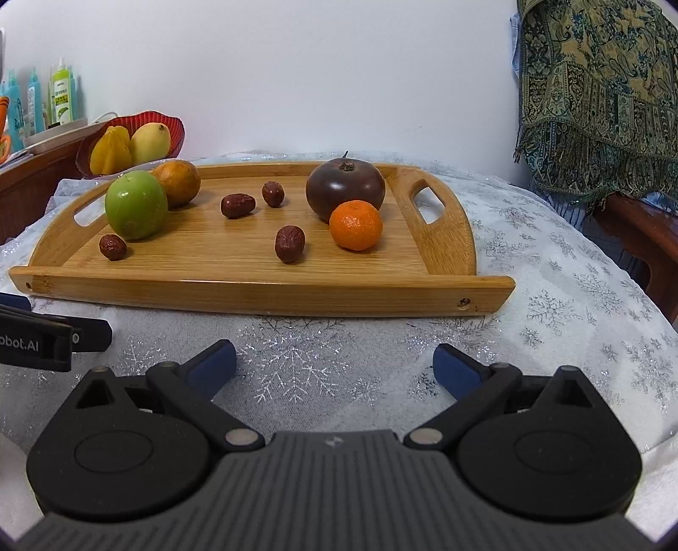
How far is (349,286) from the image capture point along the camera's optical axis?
0.527 feet

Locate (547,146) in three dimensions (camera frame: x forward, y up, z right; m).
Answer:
(0.460, 0.232, 0.394)

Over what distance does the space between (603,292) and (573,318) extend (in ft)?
0.261

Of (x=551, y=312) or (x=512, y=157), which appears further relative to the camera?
(x=512, y=157)

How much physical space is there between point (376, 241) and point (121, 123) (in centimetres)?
63.1

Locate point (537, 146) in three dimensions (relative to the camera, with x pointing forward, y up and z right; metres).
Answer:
(0.480, 0.236, 0.383)

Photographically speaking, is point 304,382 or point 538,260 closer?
point 304,382

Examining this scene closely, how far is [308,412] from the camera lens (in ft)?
0.432

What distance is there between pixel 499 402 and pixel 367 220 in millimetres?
157

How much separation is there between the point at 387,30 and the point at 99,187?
60.1cm

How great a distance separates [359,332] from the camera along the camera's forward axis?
17.0 cm

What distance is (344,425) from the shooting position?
0.127 meters

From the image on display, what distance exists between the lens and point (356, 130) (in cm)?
63.6

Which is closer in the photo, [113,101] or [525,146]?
[525,146]

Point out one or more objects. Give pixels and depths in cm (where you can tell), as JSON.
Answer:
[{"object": "dark fruit", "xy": [345, 184], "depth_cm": 23.6}, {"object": "mandarin", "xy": [356, 225], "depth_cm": 20.9}, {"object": "patterned shawl", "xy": [593, 93]}, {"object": "date", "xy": [289, 243], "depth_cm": 20.1}, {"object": "white cloth", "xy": [551, 271], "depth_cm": 23.0}]

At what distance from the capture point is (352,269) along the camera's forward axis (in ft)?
0.672

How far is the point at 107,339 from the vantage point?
0.480ft

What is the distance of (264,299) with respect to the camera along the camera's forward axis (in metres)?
0.167
